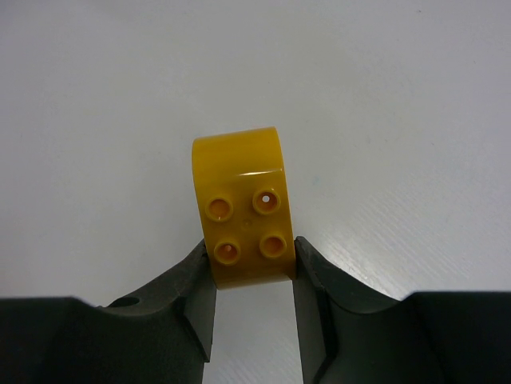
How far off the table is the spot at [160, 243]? ~0.0 cm
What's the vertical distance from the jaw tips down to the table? ~11.5 cm
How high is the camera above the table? ~26.4 cm
